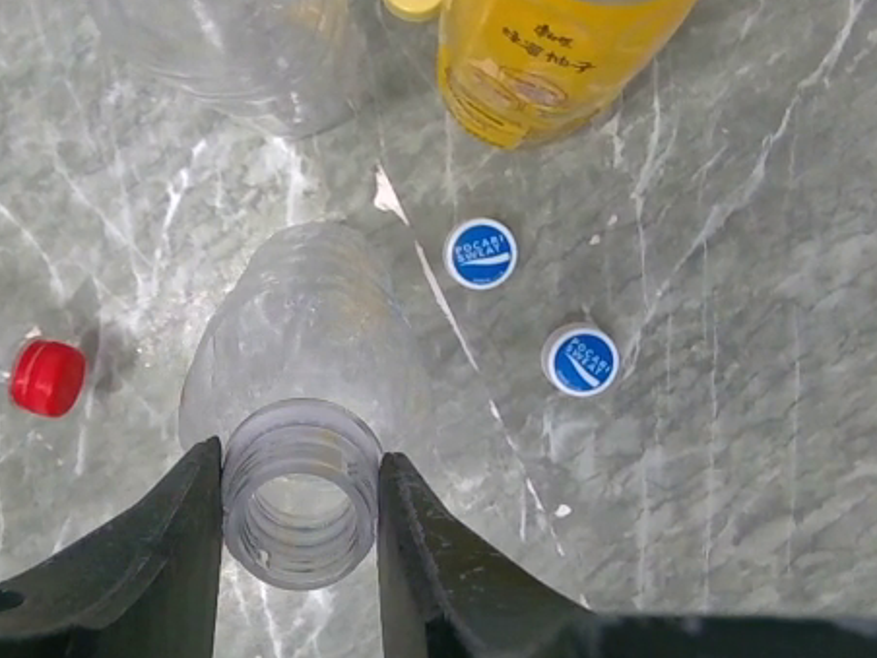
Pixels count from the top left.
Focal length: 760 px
Operator: If the image were displayed upside down on a monitor, which of the blue cap at pixel 482,249 or the red cap at pixel 51,371 would a viewer see further down the screen?
Robot: The blue cap.
Operator: If a laser pointer held at the blue cap at pixel 482,249 put its dot on the red cap at pixel 51,371, in which direction across the image was it shining, left or right?
Robot: Left.
Operator: If the photo were rotated a quarter turn counterclockwise, would the red cap at pixel 51,371 end up nearer the top or bottom?
Robot: Bottom.
Operator: Scanning upward from the bottom edge of the image, which of the red cap at pixel 51,371 or the blue cap at pixel 482,249 do you hit last?
Robot: The blue cap.
